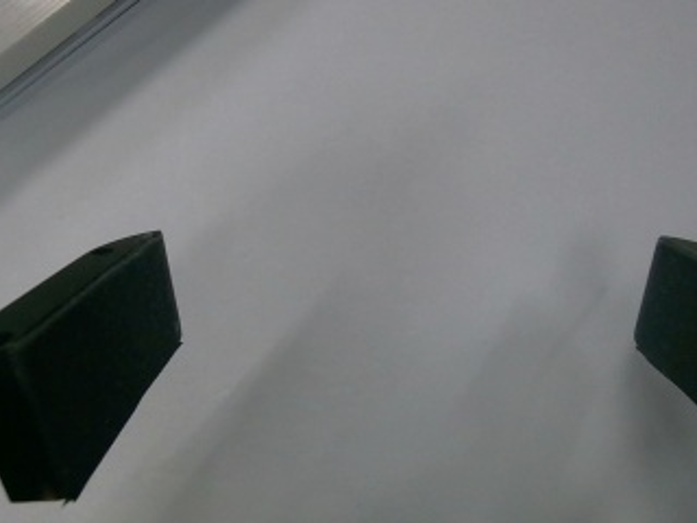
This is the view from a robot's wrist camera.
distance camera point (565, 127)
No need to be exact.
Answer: 5 in
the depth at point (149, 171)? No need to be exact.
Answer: 6 in
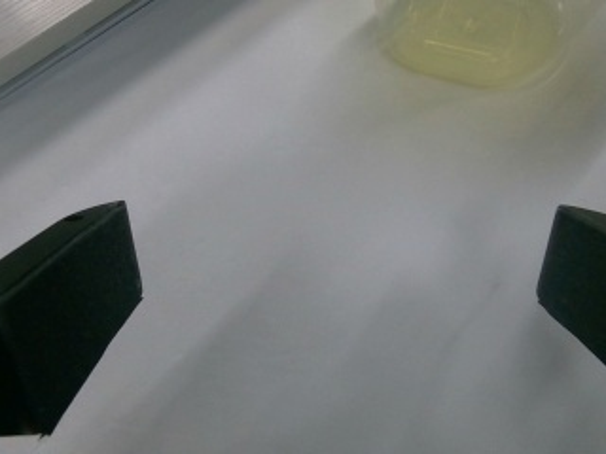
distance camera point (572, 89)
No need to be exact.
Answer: 6 in
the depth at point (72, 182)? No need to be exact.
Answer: 6 in
